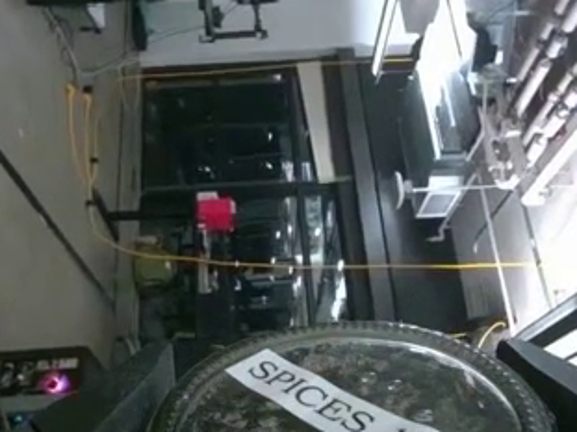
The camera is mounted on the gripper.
Pixel (282, 147) sits 5.6 metres from the camera.
Pixel (518, 84) has a depth from the camera of 3.7 metres.
Going straight from pixel (127, 89) to pixel (282, 147) covers 1.6 metres.
Pixel (288, 115) has a depth from the camera of 5.7 metres.
Seen from the camera, pixel (279, 84) lies at a depth of 5.8 metres.
